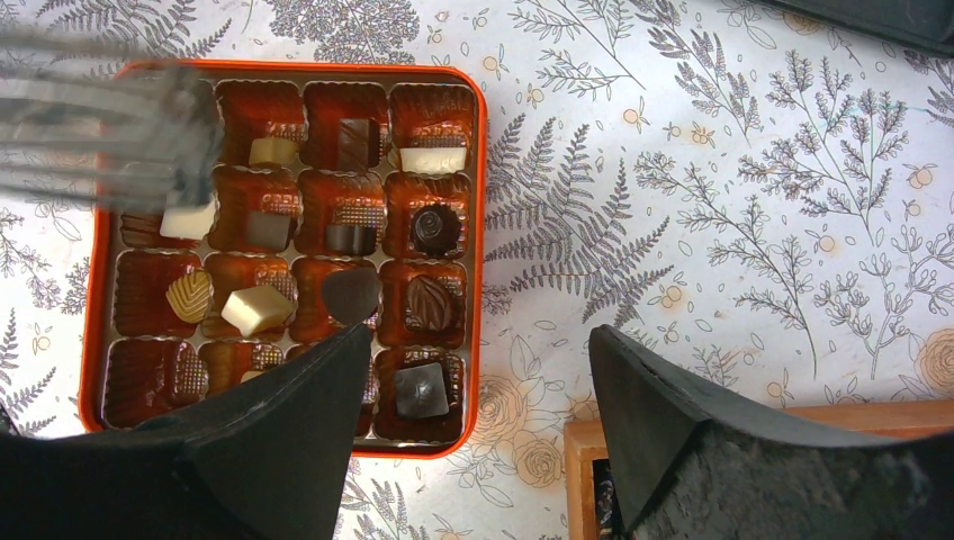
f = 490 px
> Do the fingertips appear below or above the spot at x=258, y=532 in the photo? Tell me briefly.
The fingertips appear above the spot at x=258, y=532 in the photo.
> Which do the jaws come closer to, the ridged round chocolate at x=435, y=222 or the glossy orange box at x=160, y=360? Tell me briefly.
Nearer: the ridged round chocolate
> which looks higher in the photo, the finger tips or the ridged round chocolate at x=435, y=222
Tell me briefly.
The ridged round chocolate at x=435, y=222 is higher in the photo.
